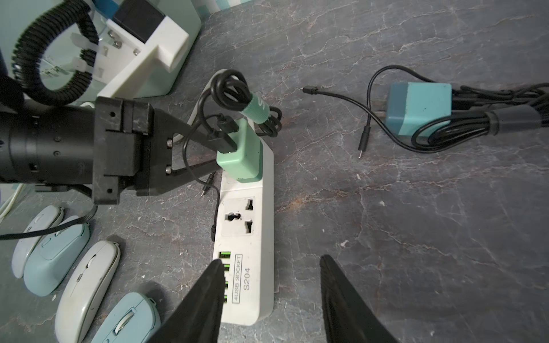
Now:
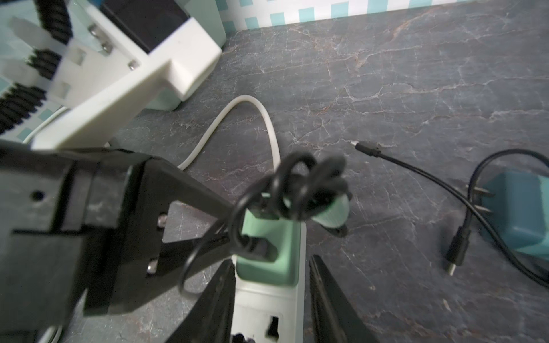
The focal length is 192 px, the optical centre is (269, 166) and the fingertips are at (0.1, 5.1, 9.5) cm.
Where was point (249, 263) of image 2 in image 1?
[226, 162]
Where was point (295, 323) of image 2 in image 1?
[262, 199]
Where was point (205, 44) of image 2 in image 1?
[177, 32]
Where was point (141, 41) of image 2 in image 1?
[139, 36]
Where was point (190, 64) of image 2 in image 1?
[169, 47]
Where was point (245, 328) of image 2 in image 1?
[233, 209]
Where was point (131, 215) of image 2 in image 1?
[151, 137]
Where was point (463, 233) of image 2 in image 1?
[366, 130]
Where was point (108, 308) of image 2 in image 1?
[148, 190]
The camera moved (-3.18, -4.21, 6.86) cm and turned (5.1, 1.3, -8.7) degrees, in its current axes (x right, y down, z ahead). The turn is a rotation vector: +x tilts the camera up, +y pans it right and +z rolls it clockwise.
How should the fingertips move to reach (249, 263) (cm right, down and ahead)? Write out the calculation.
In image 1: (226, 162)
Lens distortion: small
Without the rotation = (226, 162) rotated by (-5.1, -1.3, 8.7) degrees = (221, 172)
Parallax in y = 172 - 263 = -91 px
Pixels from centre = 172 - 166 = 6 px
Depth = (focal length · move down - pixels from centre · move ahead) / parallax = (192 · (-4.21) - 6 · 6.86) / (-91) = (-808.32 - 41.16) / (-91) = -849.48 / (-91) = 9.3 cm
Right of the camera ≈ -1.0 cm
Down from the camera ≈ 4.4 cm
Offset = (right, down, depth) - fingertips = (-1.0, 4.4, 9.3) - (0.1, 5.1, 9.5) = (-1.1, -0.7, -0.2) cm
Would the fingertips close on that exact spot? yes
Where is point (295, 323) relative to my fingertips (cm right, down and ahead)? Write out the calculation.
In image 1: (262, 199)
Lens distortion: small
Without the rotation = (262, 199) rotated by (-5.1, -1.3, 8.7) degrees = (251, 215)
Parallax in y = 215 - 323 = -108 px
Pixels from centre = 215 - 166 = 49 px
Depth = (focal length · move down - pixels from centre · move ahead) / parallax = (192 · (-4.21) - 49 · 6.86) / (-108) = (-808.32 - 336.14) / (-108) = -1144.46 / (-108) = 10.6 cm
Right of the camera ≈ 1.4 cm
Down from the camera ≈ 8.1 cm
Offset = (right, down, depth) - fingertips = (1.4, 8.1, 10.6) - (0.1, 5.1, 9.5) = (1.3, 3.0, 1.1) cm
Would the fingertips close on that exact spot? no
